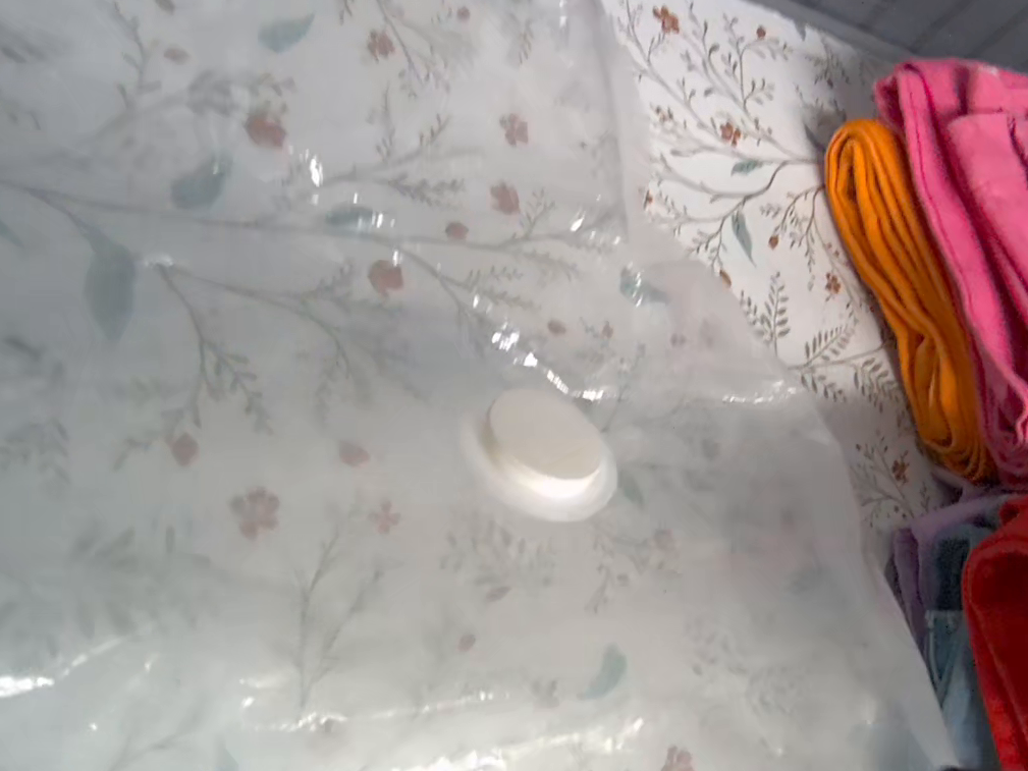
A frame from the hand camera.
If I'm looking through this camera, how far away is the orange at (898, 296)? I'd estimate 16.2in.
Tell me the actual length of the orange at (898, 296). My estimate is 8.5in.
